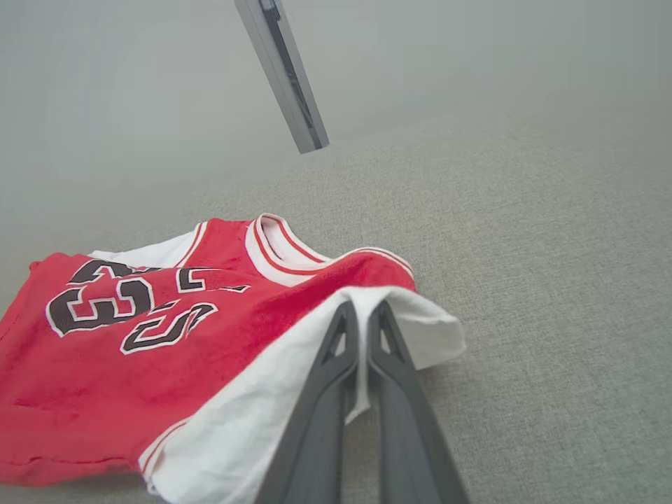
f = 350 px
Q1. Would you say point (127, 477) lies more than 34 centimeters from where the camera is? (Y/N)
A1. N.

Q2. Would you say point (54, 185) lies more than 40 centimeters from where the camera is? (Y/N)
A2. Y.

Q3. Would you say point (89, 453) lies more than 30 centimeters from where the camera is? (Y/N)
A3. N.

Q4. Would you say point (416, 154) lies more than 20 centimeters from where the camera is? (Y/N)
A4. Y.

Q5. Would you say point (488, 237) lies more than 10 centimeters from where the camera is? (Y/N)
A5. Y.

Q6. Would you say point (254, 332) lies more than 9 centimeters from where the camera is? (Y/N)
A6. Y.

